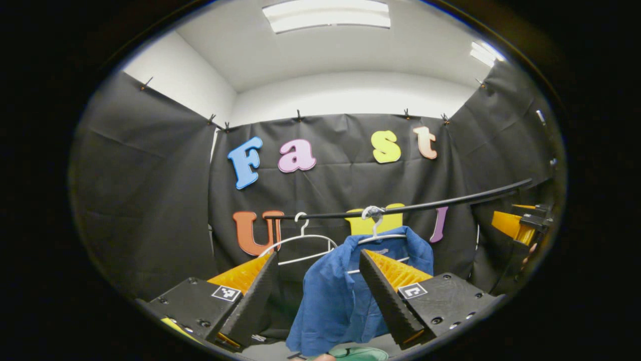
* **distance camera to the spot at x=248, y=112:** 1.68 m.
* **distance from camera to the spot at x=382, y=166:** 0.87 m.
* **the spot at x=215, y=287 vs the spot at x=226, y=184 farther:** The spot at x=226, y=184.
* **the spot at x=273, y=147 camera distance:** 0.91 m.
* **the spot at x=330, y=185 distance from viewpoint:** 0.85 m.
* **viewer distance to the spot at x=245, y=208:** 0.82 m.
